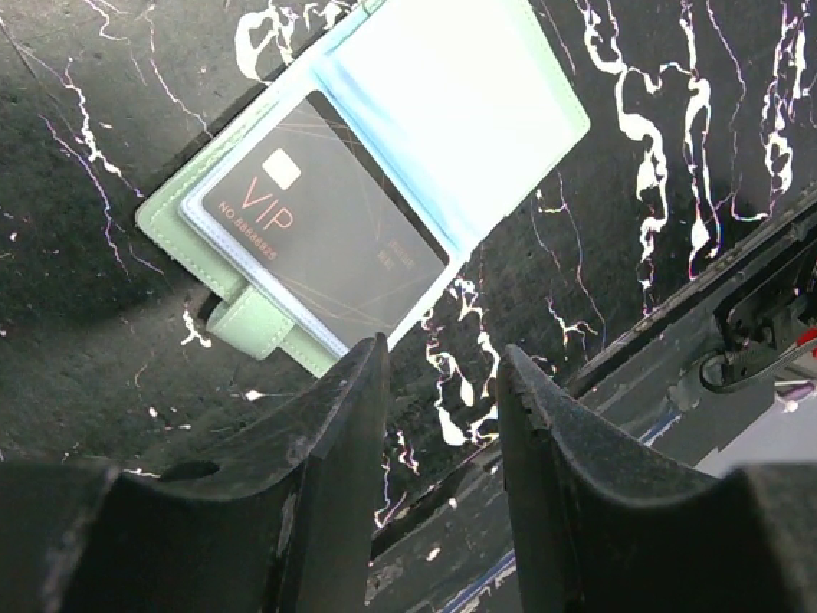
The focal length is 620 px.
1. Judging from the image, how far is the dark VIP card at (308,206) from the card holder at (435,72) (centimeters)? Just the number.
6.6
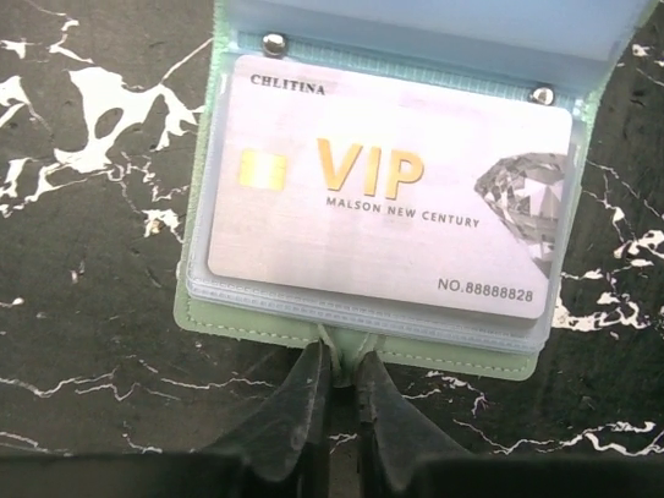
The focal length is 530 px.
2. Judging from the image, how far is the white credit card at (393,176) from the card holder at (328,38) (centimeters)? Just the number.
3.6
